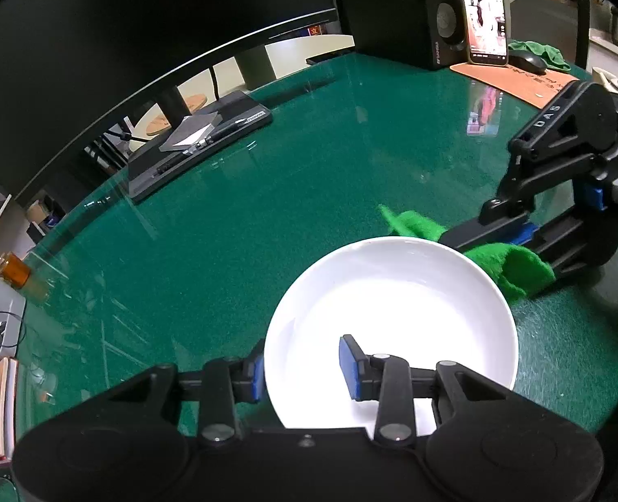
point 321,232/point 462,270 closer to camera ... point 462,270
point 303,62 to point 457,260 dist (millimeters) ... 745
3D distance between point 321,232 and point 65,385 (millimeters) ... 297
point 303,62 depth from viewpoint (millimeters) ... 687
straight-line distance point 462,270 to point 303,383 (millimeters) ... 98
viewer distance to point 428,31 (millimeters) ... 345
